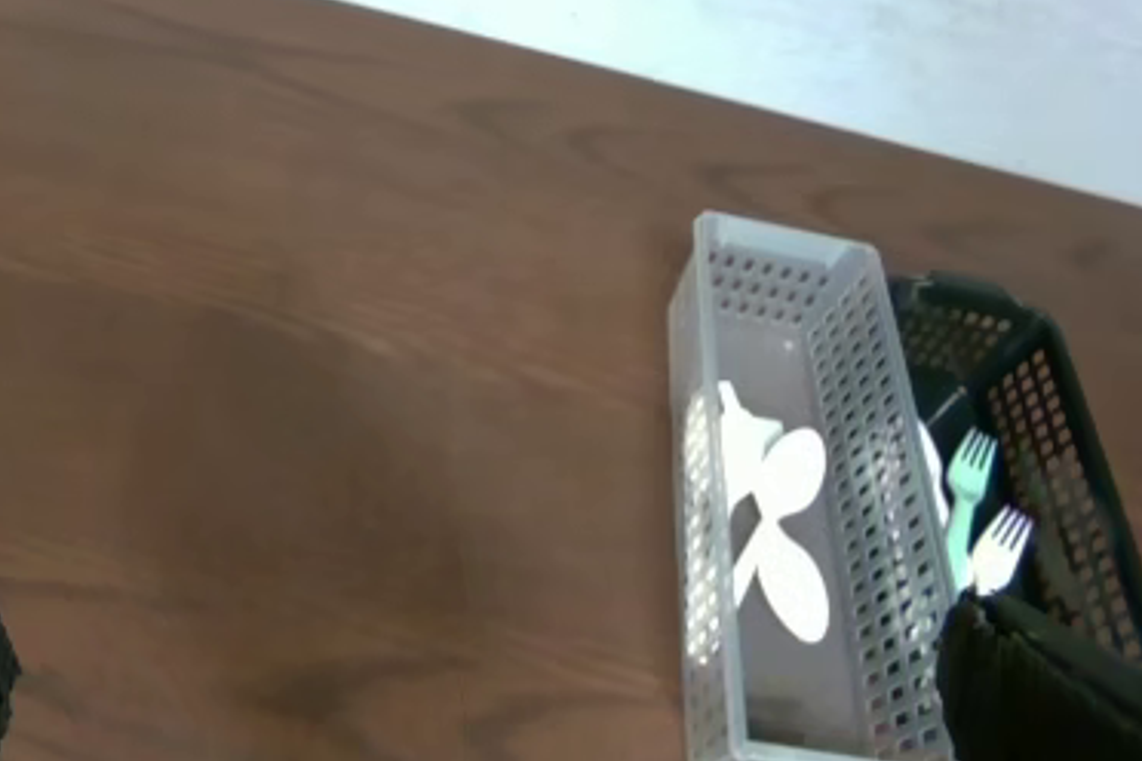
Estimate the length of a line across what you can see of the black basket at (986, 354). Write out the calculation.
True size: about 7.8 cm
Edge pixels: (982, 500), (1104, 457)
Size in pixels = sqrt((1104 - 982)^2 + (500 - 457)^2) = 129 px
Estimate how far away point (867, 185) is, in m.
0.850
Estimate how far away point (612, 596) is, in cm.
57.2
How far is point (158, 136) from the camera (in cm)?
72.4
